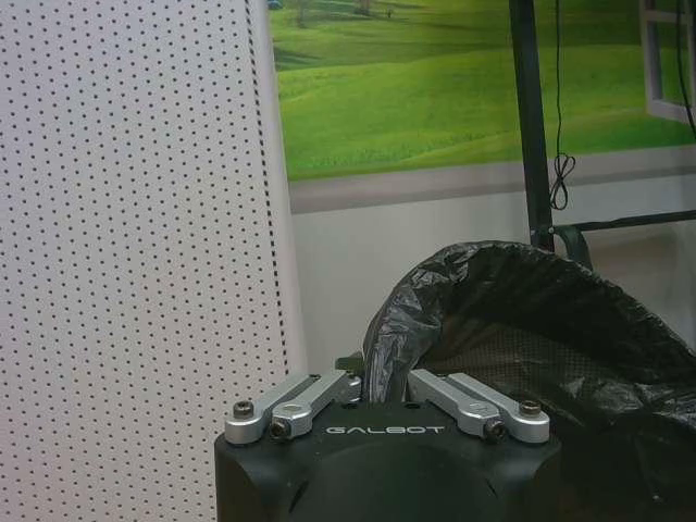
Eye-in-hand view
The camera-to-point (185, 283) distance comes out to 574 mm.
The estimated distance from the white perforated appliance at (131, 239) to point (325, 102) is 711 mm.
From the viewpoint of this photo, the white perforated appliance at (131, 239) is 564 mm away.
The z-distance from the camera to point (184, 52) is 566 mm.
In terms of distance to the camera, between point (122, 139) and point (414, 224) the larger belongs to point (414, 224).
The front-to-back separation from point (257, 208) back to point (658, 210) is 642 mm.
